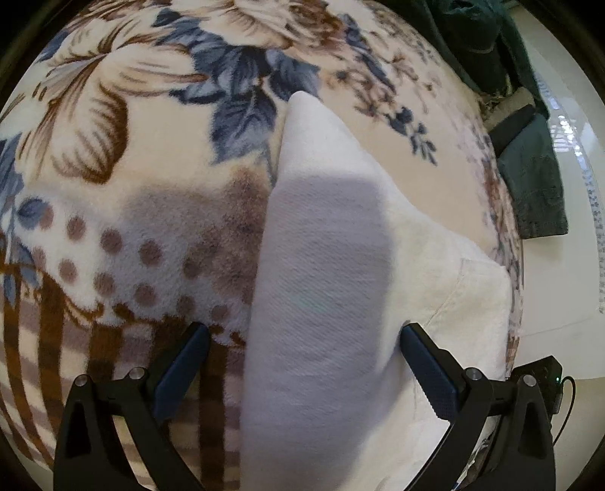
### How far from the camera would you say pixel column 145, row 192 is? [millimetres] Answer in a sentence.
The range from the camera to pixel column 145, row 192 is 82 mm.

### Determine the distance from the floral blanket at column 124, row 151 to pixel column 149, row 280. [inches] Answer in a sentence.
The Euclidean distance from the floral blanket at column 124, row 151 to pixel column 149, row 280 measures 2.4 in.

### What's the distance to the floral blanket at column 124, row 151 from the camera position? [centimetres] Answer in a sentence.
The camera is separated from the floral blanket at column 124, row 151 by 7.6 cm.

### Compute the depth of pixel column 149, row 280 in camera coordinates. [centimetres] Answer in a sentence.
From where the picture was taken, pixel column 149, row 280 is about 8.2 cm away.

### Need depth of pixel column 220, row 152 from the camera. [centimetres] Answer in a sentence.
From the lens, pixel column 220, row 152 is about 10.1 cm away.

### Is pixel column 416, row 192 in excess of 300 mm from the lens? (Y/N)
N

